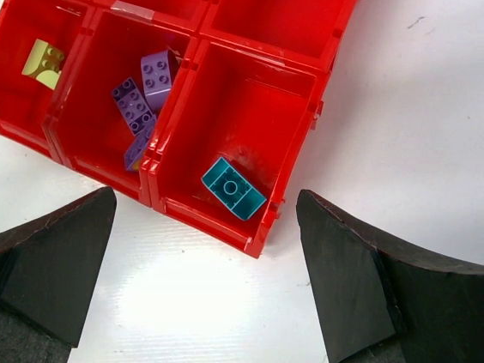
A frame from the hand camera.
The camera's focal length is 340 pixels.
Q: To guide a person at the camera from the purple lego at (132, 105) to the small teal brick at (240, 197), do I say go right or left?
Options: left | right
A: right
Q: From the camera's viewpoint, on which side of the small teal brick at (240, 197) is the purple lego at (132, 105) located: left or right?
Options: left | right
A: left
